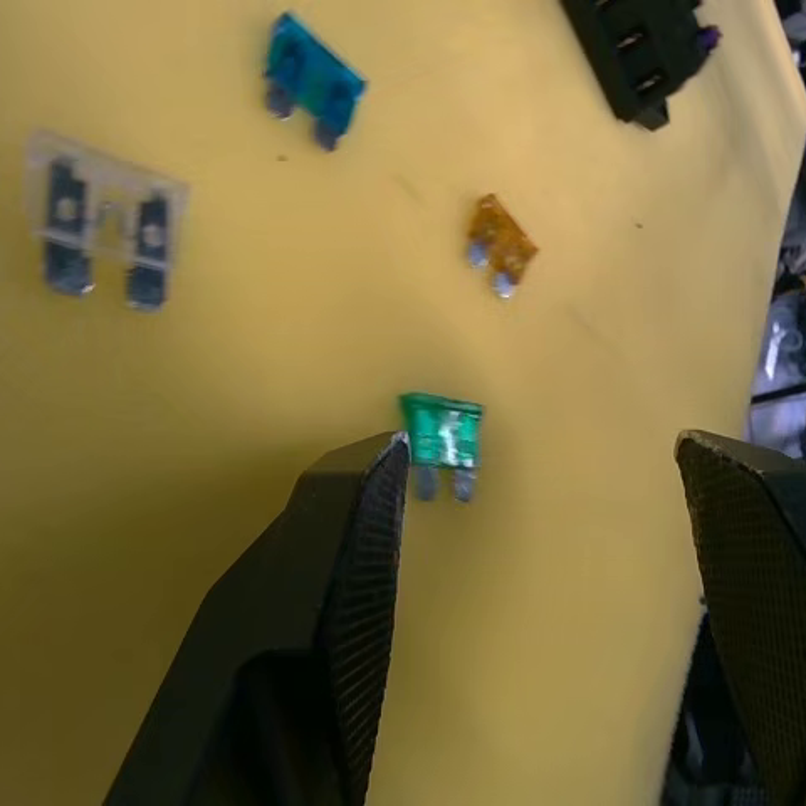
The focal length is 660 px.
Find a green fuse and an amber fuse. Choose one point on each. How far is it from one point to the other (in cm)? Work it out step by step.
Green fuse: pixel (440, 432), depth ≈ 12.3 cm
Amber fuse: pixel (501, 242), depth ≈ 15.3 cm
Offset in the image plane ≈ 4.4 cm
Depth offset = 15.3 - 12.3 = 3.0 cm
Straight-line distance = sqrt(offset in the image plane^2 + depth offset^2) = sqrt(4.4^2 + 3.0^2) = 5.3 cm
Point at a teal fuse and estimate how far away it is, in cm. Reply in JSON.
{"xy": [314, 76], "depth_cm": 11.9}
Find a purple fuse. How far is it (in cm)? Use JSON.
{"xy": [709, 37], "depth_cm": 23.2}
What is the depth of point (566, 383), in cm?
16.3
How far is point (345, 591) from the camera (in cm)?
6.2
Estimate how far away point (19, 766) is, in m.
0.065
